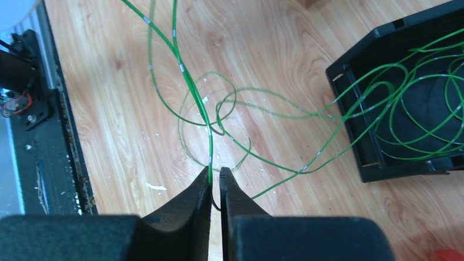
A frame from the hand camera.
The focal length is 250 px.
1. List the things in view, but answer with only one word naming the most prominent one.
Cable
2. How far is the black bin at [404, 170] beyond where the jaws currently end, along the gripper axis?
I'd say 29 mm.
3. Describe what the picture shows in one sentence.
A black gripper holds a thin green cable that loops over a light wooden surface and into a black bin on the right, with some dark equipment on the left.
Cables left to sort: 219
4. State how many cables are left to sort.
219 cables
